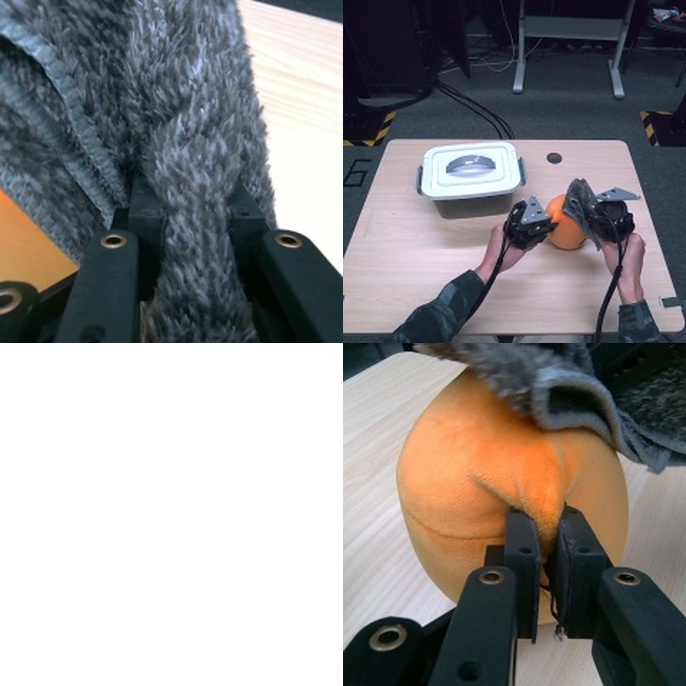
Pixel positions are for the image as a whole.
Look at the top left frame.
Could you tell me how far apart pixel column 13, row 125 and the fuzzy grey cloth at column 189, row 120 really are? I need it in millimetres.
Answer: About 48 millimetres.
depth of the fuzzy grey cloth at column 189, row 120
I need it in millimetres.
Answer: About 80 millimetres.
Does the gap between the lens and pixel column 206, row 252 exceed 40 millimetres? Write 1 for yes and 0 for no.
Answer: 1
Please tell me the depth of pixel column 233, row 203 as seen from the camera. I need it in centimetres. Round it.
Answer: About 8 centimetres.
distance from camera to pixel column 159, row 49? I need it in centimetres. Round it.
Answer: About 8 centimetres.
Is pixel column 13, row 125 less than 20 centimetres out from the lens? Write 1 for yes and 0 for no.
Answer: 1
